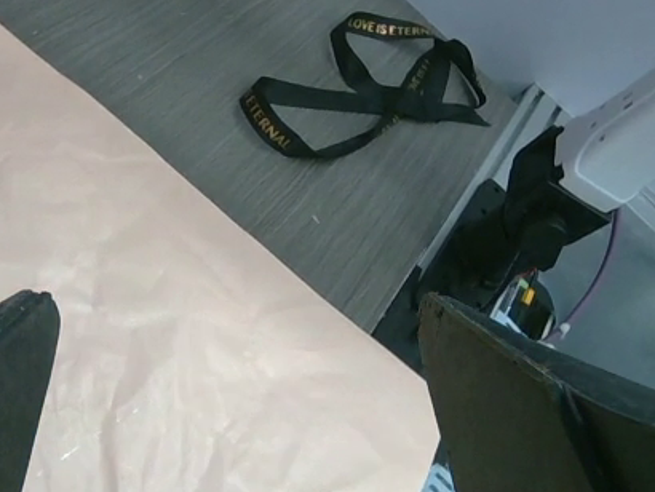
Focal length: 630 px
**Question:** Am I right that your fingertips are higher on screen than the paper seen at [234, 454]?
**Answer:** yes

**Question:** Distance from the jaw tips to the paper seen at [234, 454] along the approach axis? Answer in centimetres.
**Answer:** 7.1 centimetres

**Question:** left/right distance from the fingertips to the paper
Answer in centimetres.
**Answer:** 0.7 centimetres to the left

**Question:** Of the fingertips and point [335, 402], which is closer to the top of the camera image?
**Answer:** the fingertips

